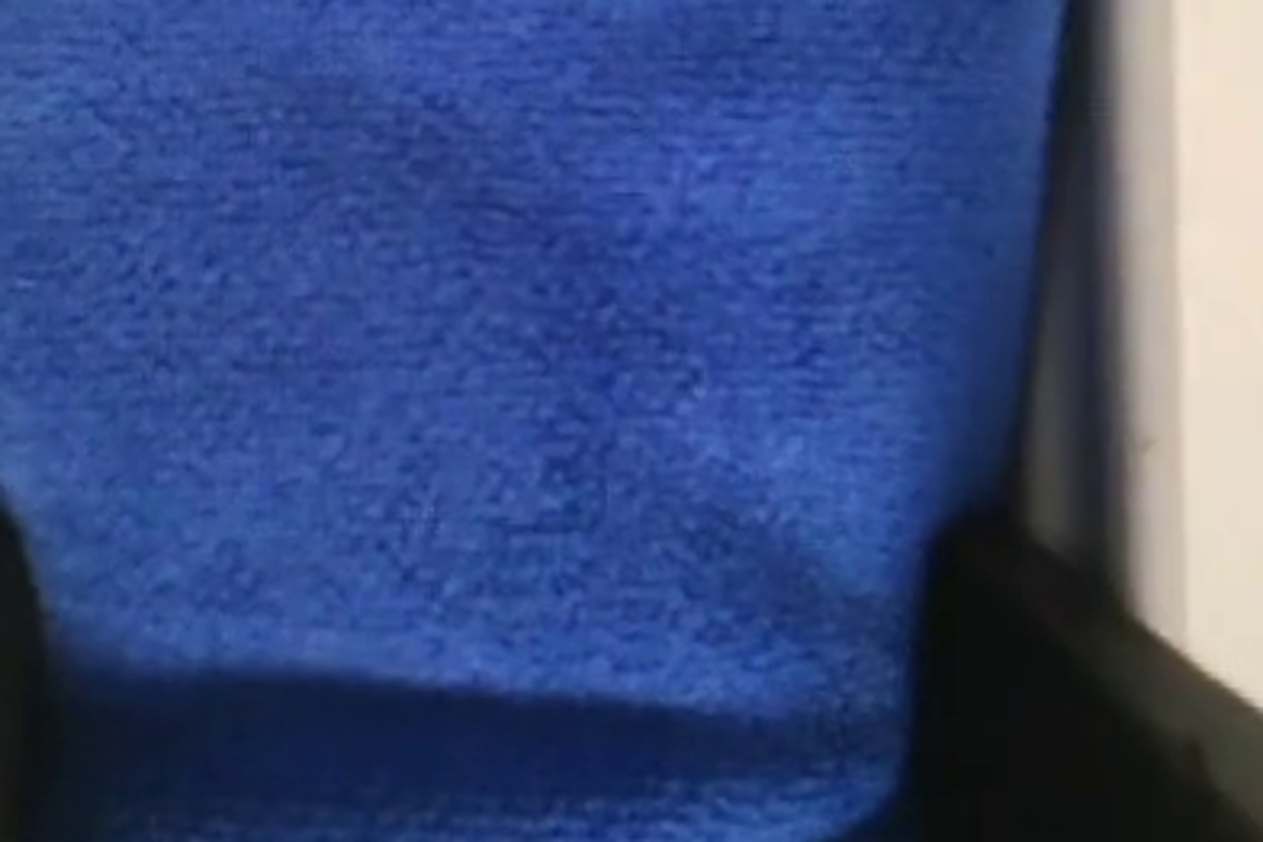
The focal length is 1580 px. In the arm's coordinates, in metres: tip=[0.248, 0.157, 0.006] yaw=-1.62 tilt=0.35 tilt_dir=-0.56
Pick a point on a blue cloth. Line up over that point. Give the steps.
Blue cloth: pixel (448, 114)
Spot straight below the gripper: (483, 632)
Gap right in the picture ≈ -0.007 m
Gap up in the picture ≈ 0.039 m
Picture right, in the arm's axes = (cos(yaw), sin(yaw)) = (cos(-1.62), sin(-1.62)) = (-0.049, -0.999)
Picture up, in the arm's axes = (-sin(yaw), cos(yaw)) = (0.999, -0.049)
Move = gap right × picture right + gap up × picture up = -0.007 × (-0.049, -0.999) + 0.039 × (0.999, -0.049) = (0.039, 0.005) m
Target = tip + move = (0.248, 0.157) + (0.039, 0.005) = (0.287, 0.162) m
Length of the move = √(0.039² + 0.005²) = 0.039 m
Lined up before moving (within 0.02 m)? 0.039 ≥ 0.02, so no
